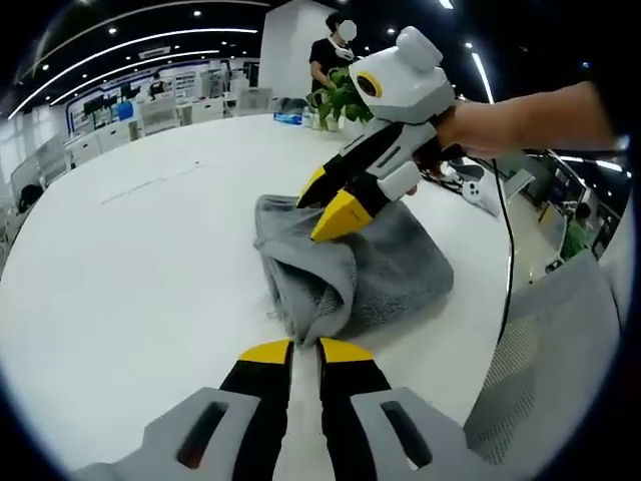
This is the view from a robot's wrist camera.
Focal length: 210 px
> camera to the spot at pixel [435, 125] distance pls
13.2 cm
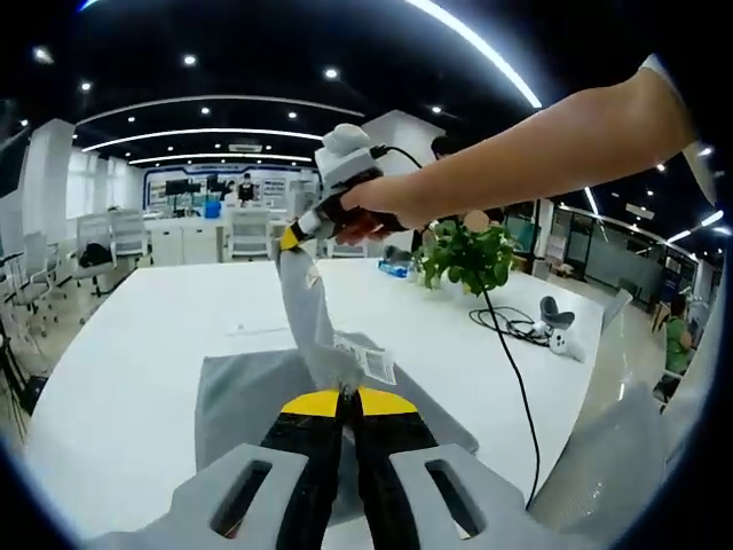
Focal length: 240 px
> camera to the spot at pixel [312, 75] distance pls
244.4 cm
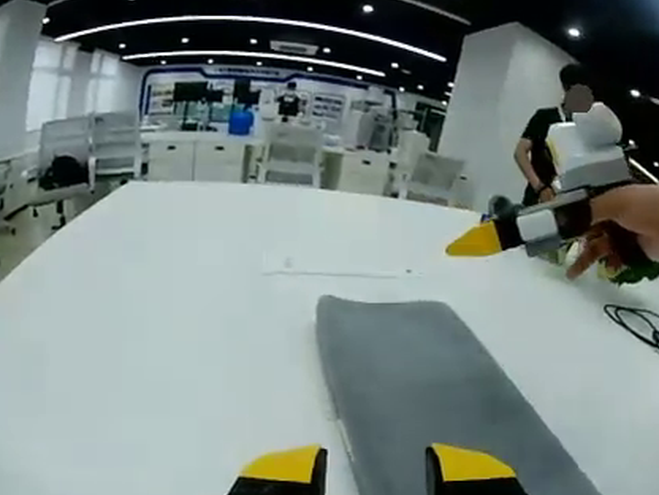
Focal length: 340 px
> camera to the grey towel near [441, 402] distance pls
25.8 cm
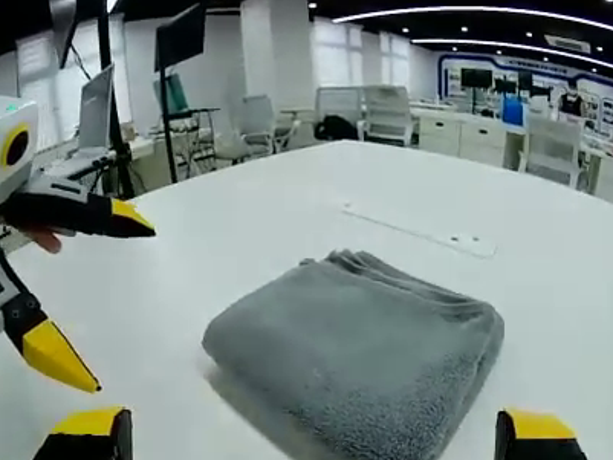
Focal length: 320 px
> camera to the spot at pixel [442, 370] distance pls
17.9 cm
